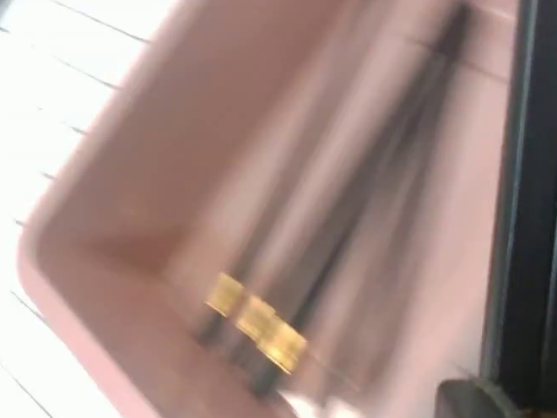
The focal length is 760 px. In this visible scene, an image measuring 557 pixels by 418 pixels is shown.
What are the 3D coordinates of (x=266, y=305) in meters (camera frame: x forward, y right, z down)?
(0.443, -0.007, 0.056)

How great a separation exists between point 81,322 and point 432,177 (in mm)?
205

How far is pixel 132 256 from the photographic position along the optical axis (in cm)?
47.5

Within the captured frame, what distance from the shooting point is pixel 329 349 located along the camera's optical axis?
16.29 inches

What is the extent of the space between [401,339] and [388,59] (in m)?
0.17

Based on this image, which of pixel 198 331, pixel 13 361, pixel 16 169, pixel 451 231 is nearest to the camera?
pixel 451 231

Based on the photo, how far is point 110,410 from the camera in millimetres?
467

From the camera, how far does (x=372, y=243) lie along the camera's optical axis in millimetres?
428

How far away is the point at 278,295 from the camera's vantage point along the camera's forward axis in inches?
17.40

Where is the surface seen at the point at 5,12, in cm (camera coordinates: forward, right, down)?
(69.3, -24.7, -17.8)

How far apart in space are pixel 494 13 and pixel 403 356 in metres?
0.20

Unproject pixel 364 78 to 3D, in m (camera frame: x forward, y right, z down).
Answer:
(0.475, 0.052, -0.079)

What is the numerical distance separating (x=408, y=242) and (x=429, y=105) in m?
0.08

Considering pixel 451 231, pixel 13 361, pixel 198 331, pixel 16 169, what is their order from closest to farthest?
pixel 451 231 → pixel 198 331 → pixel 13 361 → pixel 16 169

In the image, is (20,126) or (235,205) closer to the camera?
(235,205)

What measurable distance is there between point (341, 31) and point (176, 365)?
236 mm

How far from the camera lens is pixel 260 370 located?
1.399 ft

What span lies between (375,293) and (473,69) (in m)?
0.14

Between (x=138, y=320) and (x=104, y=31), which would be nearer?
(x=138, y=320)

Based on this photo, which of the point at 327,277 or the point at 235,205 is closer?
the point at 327,277

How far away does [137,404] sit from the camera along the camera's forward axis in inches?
13.89

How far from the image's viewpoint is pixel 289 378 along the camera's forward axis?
41.7cm

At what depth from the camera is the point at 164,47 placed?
435mm
